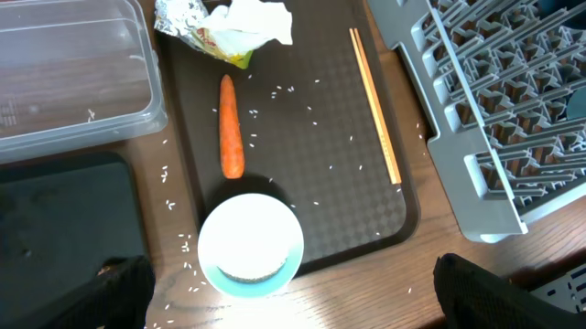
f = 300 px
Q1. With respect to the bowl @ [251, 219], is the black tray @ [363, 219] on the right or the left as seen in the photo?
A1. right

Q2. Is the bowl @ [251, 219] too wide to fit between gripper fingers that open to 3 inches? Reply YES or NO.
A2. YES

